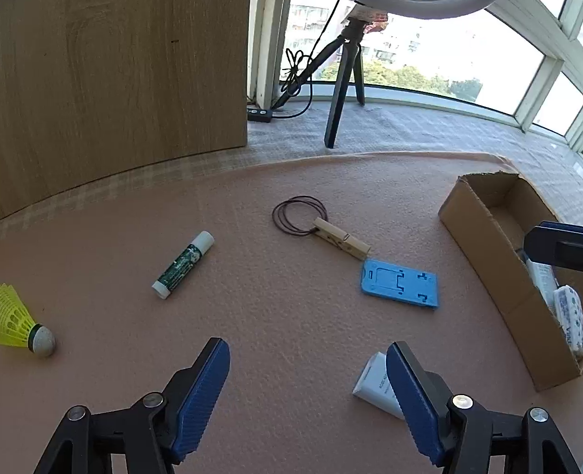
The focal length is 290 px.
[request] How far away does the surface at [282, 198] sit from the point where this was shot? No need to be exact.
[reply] Estimated at 31 cm.
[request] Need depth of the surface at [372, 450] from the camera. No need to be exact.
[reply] That's 16 cm.
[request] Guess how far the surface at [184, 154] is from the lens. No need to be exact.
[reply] Estimated at 34 cm.
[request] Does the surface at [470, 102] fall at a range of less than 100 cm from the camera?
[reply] yes
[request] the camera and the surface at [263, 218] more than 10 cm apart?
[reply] yes
